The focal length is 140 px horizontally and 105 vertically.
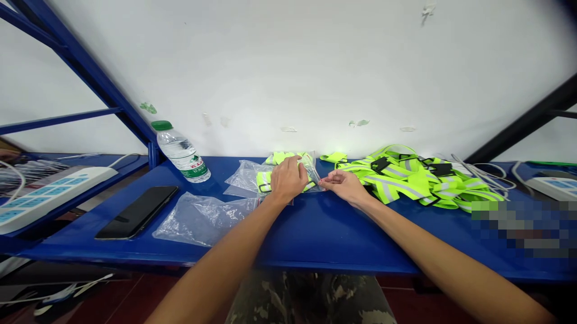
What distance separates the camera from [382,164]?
398 millimetres

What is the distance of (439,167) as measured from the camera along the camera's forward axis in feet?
1.31

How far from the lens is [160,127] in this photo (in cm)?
29.6

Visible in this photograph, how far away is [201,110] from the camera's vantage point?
0.43 meters

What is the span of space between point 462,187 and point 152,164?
0.92 meters

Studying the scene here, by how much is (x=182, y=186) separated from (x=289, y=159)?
352 millimetres

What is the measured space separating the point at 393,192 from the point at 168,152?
52.7 centimetres

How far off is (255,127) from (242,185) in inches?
9.71

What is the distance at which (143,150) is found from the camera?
22.04 inches

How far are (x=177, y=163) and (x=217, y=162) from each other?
0.748ft

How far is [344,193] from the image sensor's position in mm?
292

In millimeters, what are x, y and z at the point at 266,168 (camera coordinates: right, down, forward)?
(-56, 22, 373)

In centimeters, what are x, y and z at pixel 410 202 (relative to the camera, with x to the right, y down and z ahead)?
(31.3, 13.7, 36.1)

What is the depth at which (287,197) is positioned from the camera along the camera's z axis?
0.988 ft

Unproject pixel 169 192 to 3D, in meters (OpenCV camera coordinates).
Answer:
(-0.324, 0.108, 0.386)

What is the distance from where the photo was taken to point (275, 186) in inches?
12.50

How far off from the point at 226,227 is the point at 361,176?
1.218 ft

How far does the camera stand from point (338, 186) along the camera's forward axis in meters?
0.30
